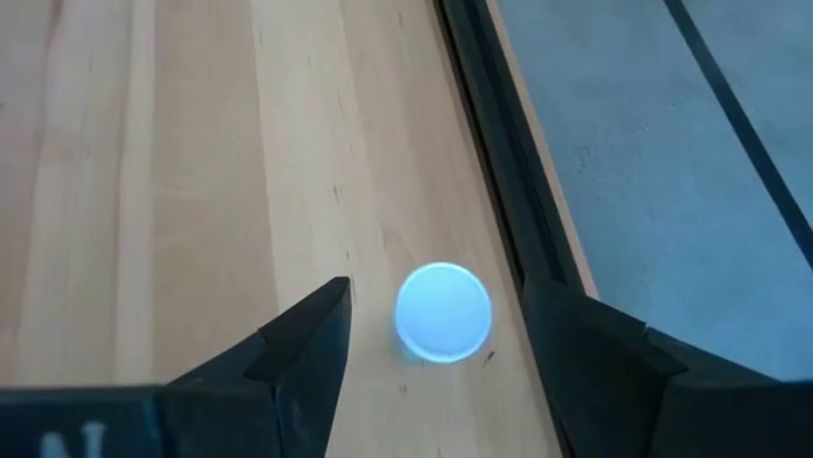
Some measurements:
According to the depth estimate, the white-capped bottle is 11.0 centimetres from the camera.
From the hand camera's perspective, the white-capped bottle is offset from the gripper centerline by 0.4 centimetres down.
